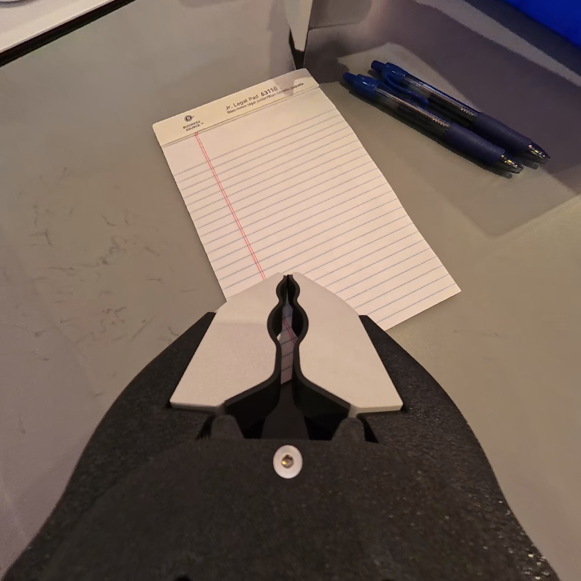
Find out if the white lined notepad at (x=298, y=195) is farther than 100 mm from the camera
=> Yes
Is the grey table at (x=78, y=188) in excess of 100 mm from the lens?
=> Yes
Which is farther away in this picture, the point at (x=190, y=407) or the point at (x=350, y=96)? Reply in plain English.
=> Of the pair the point at (x=190, y=407) and the point at (x=350, y=96), the one farther out is the point at (x=350, y=96).
In this picture, how far from the camera is the point at (x=69, y=326), in millimetres? Reply in plain English.
=> The point at (x=69, y=326) sits 146 mm from the camera.
From where this photo was taken, how far away is the point at (x=557, y=293), in millimetres? Reply in plain English.
=> Looking through the camera, the point at (x=557, y=293) is about 146 mm away.
Give the depth of the point at (x=365, y=58) relative to the camera. Answer in millimetres. Reply in plain English.
=> The point at (x=365, y=58) lies at roughly 199 mm from the camera.
Say the depth of the point at (x=548, y=476). Answer in millimetres. Reply in plain English.
=> The point at (x=548, y=476) sits 121 mm from the camera.
From this vantage point, how far off is the point at (x=65, y=155), in millimetres? Reply in plain English.
=> Seen from the camera, the point at (x=65, y=155) lies at a depth of 178 mm.
